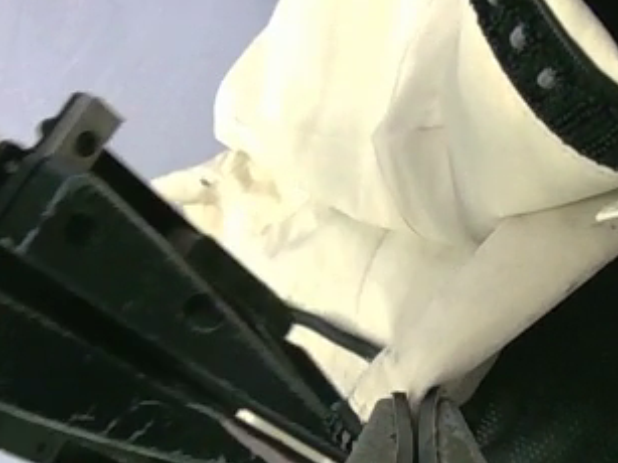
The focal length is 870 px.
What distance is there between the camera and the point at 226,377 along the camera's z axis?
0.200 metres

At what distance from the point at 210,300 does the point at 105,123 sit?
0.152 ft

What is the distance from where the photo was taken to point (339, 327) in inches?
16.05

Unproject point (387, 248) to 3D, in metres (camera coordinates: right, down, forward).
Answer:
(0.035, 0.008, 0.381)

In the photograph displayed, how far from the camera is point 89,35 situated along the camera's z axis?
859mm

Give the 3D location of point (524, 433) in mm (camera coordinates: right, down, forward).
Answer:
(68, 64, 264)

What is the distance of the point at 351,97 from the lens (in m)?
0.390

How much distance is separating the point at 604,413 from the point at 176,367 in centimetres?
12.0

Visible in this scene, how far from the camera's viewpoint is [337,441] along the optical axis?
0.202 m

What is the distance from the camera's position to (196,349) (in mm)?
199

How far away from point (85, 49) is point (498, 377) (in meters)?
0.668

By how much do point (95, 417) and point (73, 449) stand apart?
0.048 meters

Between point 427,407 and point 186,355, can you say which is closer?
point 427,407

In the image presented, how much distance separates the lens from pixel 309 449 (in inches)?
7.95

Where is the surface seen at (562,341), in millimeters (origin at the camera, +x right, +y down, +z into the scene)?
(79, 34, 261)

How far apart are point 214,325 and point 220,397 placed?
0.017 m

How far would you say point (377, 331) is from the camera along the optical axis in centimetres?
36.5

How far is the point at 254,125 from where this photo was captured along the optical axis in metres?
0.511

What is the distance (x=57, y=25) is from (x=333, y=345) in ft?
1.833
